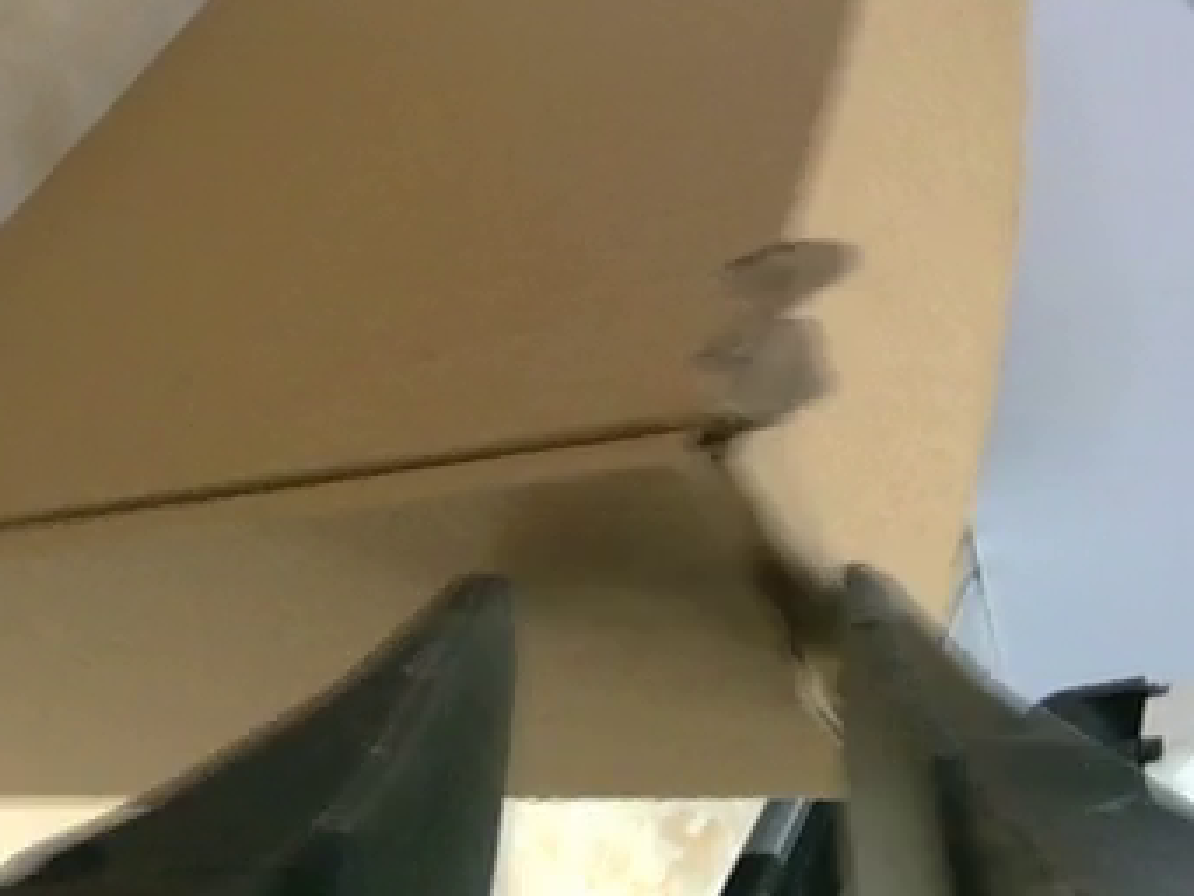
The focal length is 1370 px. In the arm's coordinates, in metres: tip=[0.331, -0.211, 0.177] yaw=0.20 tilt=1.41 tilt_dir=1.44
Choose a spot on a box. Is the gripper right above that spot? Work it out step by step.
Box: pixel (435, 278)
Spot straight below the gripper: (627, 609)
Offset right in the image ≈ -0.004 m
Offset up in the image ≈ 0.045 m
Image right, in the arm's axes = (cos(yaw), sin(yaw)) = (cos(0.20), sin(0.20)) = (0.980, 0.199)
Image up, in the arm's axes = (-sin(yaw), cos(yaw)) = (-0.199, 0.980)
Move = offset right · image right + offset up · image up = -0.004 · (0.980, 0.199) + 0.045 · (-0.199, 0.980) = (-0.013, 0.043) m
Goal = tip + move = (0.331, -0.211) + (-0.013, 0.043) = (0.318, -0.168) m
Distance to move = √((-0.013)² + 0.043²) = 0.045 m
Lined up (within 0.02 m)? 0.045 ≥ 0.02, so no
